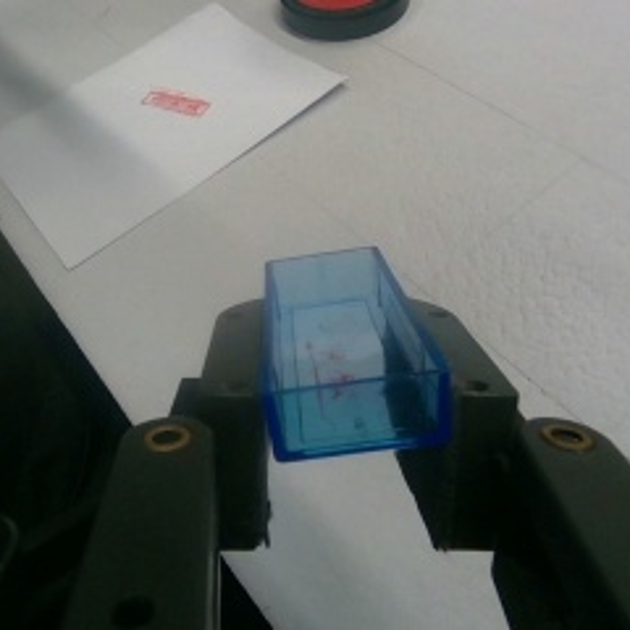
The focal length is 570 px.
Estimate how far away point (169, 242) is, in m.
0.233
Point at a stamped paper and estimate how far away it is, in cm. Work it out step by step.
Location: (158, 124)
Edges: (24, 206), (271, 42)
Apparent span = √((271 - 24)² + (206 - 42)²) = 296 px
True span ≈ 14.9 cm
Distance from the camera = focal length × true span / apparent span = 570 × 14.9 / 296 = 28.7 cm
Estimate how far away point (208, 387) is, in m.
0.080
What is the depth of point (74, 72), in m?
0.306
